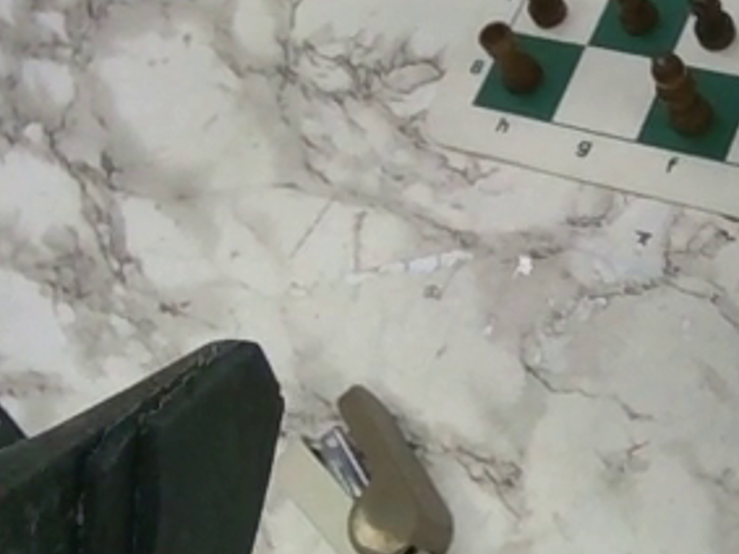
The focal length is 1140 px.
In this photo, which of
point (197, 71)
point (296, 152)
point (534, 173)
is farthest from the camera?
point (197, 71)

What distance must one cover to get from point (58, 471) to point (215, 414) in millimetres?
31

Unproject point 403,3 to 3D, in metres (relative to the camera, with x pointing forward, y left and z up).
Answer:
(0.505, -0.016, 0.120)

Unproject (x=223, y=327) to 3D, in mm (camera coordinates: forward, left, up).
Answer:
(481, 55, -20)

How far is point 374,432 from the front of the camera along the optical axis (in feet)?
1.31

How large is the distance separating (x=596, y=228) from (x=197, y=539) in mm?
306

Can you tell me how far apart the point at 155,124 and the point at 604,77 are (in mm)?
213

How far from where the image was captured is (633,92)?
431mm

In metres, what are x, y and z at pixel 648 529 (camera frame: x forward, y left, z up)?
(0.366, -0.091, -0.083)

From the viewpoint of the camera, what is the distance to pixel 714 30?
414 mm

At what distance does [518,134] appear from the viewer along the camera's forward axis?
0.45 m

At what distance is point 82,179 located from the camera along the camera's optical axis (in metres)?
0.55

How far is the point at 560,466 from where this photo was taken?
38.9 cm

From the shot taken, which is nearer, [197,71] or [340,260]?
[340,260]

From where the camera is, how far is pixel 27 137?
58.0 centimetres

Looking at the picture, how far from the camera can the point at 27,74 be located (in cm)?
59.9

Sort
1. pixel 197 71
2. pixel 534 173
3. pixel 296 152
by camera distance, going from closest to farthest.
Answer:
pixel 534 173
pixel 296 152
pixel 197 71

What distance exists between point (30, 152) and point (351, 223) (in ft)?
0.60

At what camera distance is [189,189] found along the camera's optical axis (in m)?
0.52

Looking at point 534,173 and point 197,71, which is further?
point 197,71

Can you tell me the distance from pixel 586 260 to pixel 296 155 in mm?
145
